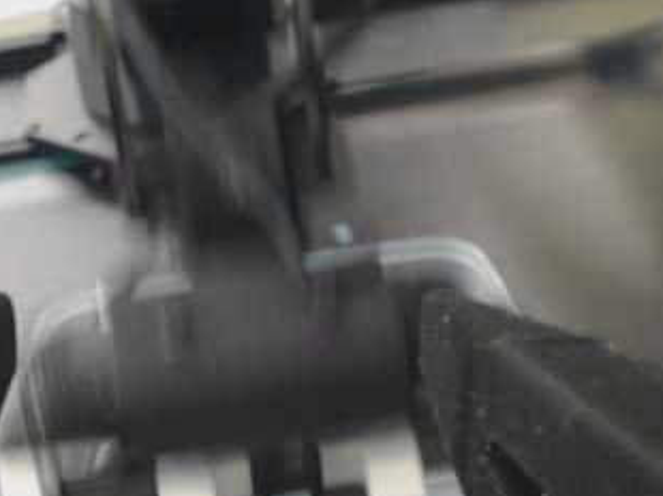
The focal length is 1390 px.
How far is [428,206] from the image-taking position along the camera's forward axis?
0.675 meters

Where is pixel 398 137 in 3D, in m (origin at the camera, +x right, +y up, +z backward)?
(0.034, 0.057, -0.727)

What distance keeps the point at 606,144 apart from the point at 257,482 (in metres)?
0.420

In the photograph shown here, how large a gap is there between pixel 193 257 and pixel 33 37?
542mm

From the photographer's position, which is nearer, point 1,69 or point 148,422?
point 148,422

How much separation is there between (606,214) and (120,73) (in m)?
0.355

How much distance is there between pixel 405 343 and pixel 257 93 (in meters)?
0.079

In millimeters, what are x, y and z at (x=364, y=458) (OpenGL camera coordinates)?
(8, -50, -335)

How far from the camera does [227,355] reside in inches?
12.36

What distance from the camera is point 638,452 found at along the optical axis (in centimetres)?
9.8

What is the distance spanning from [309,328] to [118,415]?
0.048 m

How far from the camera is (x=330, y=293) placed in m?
0.323

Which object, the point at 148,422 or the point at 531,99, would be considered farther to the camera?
the point at 531,99

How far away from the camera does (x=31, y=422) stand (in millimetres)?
321

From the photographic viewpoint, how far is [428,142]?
0.722 metres

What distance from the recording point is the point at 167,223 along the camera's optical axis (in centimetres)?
34.5

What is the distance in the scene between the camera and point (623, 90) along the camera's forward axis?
75.3 cm

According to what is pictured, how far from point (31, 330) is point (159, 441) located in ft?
1.050

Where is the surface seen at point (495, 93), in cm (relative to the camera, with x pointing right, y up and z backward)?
(8.7, 8.3, -75.7)

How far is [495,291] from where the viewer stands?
1.975ft

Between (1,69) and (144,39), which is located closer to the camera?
(144,39)
